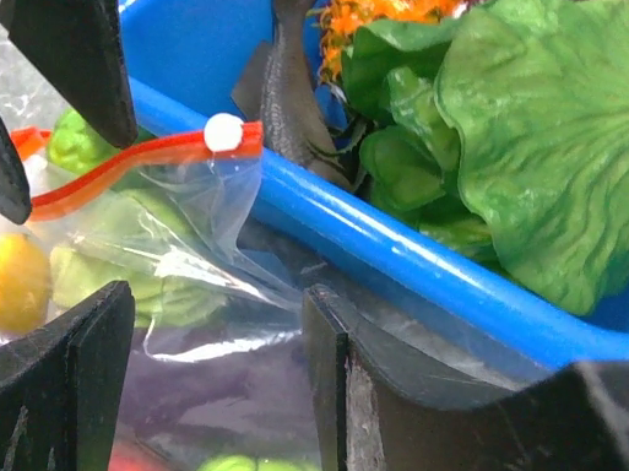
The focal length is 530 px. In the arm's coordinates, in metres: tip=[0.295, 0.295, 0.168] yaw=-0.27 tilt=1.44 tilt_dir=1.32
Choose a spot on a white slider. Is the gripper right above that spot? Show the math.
White slider: pixel (224, 124)
Where the gripper would land: (265, 388)
Offset right in the picture: about -0.003 m
Offset up in the picture: about 0.085 m
Picture right, in the arm's axes = (cos(yaw), sin(yaw)) = (cos(-0.27), sin(-0.27)) = (0.964, -0.267)
Picture up, in the arm's axes = (-sin(yaw), cos(yaw)) = (0.267, 0.964)
Move = offset right * picture right + offset up * picture up = -0.003 * (0.964, -0.267) + 0.085 * (0.267, 0.964) = (0.020, 0.083) m
New position = tip + move = (0.295, 0.295) + (0.020, 0.083) = (0.315, 0.378) m
Length of the move = sqrt(0.020^2 + 0.083^2) = 0.085 m
Lined up (within 0.02 m)? 0.085 >= 0.02, so no
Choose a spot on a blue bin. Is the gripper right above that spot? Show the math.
Blue bin: pixel (195, 7)
Where the gripper would land: (265, 388)
Offset right in the picture: about -0.031 m
Offset up in the picture: about 0.220 m
Picture right, in the arm's axes = (cos(yaw), sin(yaw)) = (cos(-0.27), sin(-0.27)) = (0.964, -0.267)
Picture up, in the arm's axes = (-sin(yaw), cos(yaw)) = (0.267, 0.964)
Move = offset right * picture right + offset up * picture up = -0.031 * (0.964, -0.267) + 0.220 * (0.267, 0.964) = (0.029, 0.220) m
New position = tip + move = (0.295, 0.295) + (0.029, 0.220) = (0.324, 0.515) m
Length of the move = sqrt(0.029^2 + 0.220^2) = 0.222 m
Lined up (within 0.02 m)? 0.222 >= 0.02, so no
